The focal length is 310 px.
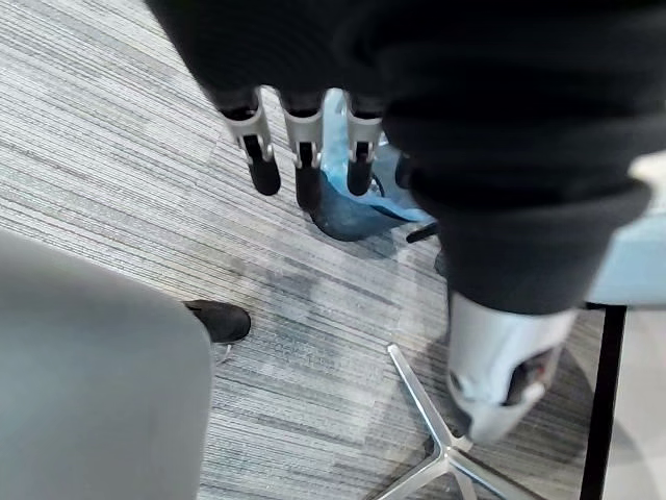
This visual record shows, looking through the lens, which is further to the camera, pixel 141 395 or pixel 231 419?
pixel 231 419

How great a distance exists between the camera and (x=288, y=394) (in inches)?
21.48

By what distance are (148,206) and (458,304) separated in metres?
0.56

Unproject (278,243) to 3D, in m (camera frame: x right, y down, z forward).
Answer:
(-0.117, -0.027, 0.574)

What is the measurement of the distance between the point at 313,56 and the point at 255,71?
0.056ft

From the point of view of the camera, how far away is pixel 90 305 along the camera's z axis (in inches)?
4.77

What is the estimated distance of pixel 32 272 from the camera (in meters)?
0.11

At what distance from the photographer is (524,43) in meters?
0.04

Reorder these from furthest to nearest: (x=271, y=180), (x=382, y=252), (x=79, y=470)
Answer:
(x=382, y=252) > (x=271, y=180) > (x=79, y=470)

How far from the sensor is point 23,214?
451 millimetres

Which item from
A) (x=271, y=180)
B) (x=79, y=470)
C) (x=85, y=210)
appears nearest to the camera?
(x=79, y=470)

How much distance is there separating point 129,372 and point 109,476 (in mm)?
37

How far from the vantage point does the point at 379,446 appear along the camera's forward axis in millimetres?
587

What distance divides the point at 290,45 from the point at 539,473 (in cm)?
92.7

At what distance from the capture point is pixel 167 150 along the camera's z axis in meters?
0.53

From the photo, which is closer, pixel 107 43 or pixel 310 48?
pixel 310 48

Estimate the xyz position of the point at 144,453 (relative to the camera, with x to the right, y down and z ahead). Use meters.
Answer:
(-0.082, 0.081, 0.130)

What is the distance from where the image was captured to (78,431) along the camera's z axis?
0.356 ft

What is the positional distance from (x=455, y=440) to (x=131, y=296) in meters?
0.62

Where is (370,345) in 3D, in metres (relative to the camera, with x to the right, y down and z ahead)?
(0.056, 0.170, 0.612)

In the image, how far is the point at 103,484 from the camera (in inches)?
4.49

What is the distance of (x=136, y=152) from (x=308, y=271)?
34.4 centimetres

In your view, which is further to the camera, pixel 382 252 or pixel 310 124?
pixel 382 252
